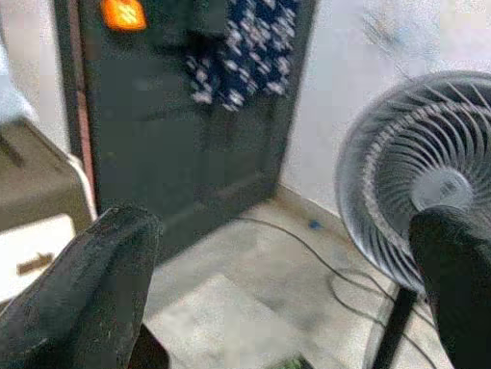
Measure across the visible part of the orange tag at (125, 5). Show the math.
Actual size ≈ 7.1 cm
Opposite edges: (100, 5), (141, 5)
Size in pixels = 141 - 100 = 41 px
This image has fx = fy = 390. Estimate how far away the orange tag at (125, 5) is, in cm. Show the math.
Depth = focal length · actual size / size in pixels = 390 · 7.1 / 41 = 67.5 cm
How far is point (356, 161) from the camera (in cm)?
49.5
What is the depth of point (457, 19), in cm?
100.2
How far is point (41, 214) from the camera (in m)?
0.297
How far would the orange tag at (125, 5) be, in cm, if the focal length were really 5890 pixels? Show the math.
Depth = focal length · actual size / size in pixels = 5890 · 7.1 / 41 = 1020.0 cm
